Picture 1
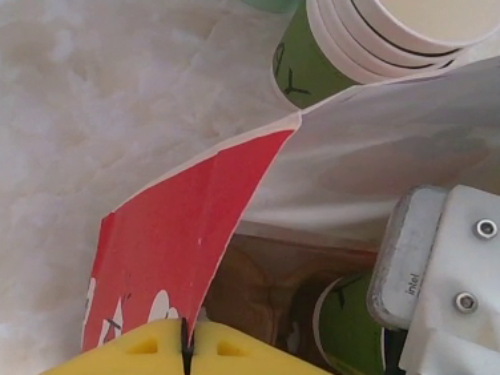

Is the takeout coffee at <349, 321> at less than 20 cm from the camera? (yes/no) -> No
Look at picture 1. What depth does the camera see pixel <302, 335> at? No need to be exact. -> It's about 33 cm away.
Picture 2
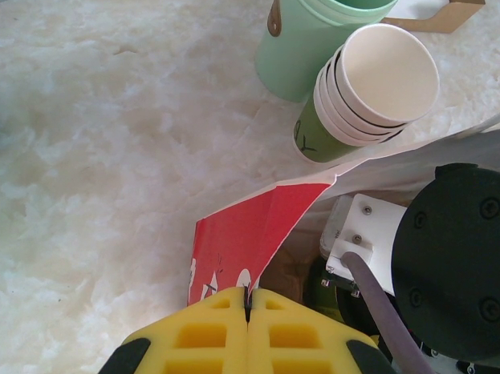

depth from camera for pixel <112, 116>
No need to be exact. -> Around 36 cm.
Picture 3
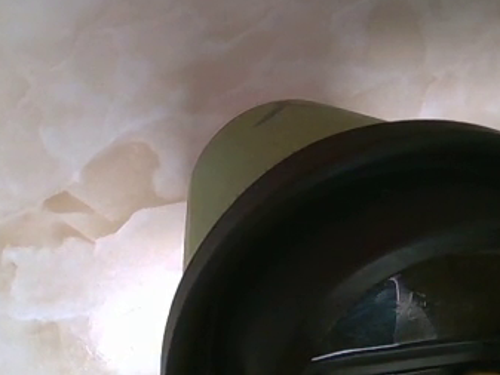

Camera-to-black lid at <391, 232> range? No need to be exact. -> 8 cm or so.
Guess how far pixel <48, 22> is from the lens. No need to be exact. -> 17 cm.
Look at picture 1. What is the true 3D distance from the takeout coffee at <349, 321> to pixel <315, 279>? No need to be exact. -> 6 cm
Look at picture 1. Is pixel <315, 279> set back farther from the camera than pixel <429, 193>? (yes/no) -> Yes
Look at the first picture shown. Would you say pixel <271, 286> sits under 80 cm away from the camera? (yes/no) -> Yes
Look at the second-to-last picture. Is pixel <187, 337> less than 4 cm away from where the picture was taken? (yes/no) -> No
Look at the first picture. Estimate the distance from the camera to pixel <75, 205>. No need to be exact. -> It's roughly 34 cm from the lens.
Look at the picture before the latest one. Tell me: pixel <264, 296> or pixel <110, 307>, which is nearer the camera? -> That's pixel <264, 296>.
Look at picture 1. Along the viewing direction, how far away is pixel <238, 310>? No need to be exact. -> Looks like 34 cm.
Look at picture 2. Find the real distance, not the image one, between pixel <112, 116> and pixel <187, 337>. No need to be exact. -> Just about 34 cm.
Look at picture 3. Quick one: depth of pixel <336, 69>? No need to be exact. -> Estimated at 19 cm.
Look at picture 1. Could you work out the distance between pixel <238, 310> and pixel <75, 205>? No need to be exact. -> approx 13 cm
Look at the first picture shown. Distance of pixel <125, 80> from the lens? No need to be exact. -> That's 36 cm.
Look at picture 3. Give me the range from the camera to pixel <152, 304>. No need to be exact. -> I'd say 21 cm.
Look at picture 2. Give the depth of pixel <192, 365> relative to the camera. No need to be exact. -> 6 cm.
